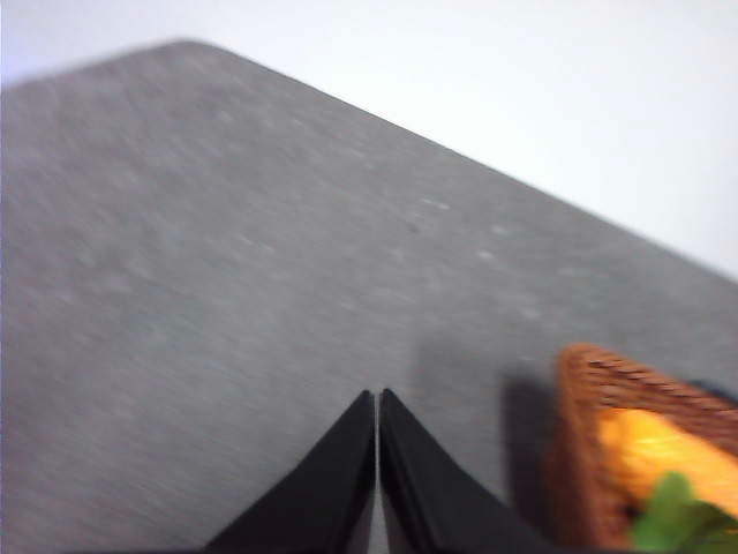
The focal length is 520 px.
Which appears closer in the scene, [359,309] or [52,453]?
[52,453]

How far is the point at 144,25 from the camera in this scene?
2.320ft

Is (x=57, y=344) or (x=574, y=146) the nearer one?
(x=57, y=344)

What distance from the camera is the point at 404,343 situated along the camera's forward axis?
35.3cm

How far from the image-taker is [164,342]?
0.901 feet

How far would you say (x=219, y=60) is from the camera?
0.670 metres

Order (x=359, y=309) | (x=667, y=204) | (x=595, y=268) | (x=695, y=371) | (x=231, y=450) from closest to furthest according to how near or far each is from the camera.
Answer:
(x=231, y=450) < (x=359, y=309) < (x=695, y=371) < (x=595, y=268) < (x=667, y=204)

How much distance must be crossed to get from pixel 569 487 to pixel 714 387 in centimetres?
29.5

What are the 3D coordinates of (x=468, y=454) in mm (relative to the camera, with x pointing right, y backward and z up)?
(48, -297, -101)

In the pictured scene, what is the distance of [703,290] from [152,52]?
0.735m

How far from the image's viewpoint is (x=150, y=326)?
27.9 cm

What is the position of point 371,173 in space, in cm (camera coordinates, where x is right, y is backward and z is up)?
(-1.3, -56.6, 11.1)

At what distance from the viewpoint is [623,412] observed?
0.280 meters

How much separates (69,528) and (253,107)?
1.571ft

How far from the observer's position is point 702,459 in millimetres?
270

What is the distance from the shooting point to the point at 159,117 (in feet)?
1.550

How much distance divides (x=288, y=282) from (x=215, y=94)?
314mm

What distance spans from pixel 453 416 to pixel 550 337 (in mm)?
157

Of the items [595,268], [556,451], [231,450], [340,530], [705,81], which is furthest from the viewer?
[705,81]

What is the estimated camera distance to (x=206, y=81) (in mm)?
593

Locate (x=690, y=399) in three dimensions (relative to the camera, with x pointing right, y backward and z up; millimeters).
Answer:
(182, -313, -74)

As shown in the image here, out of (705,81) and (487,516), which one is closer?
(487,516)

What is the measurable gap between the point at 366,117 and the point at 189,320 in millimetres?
495
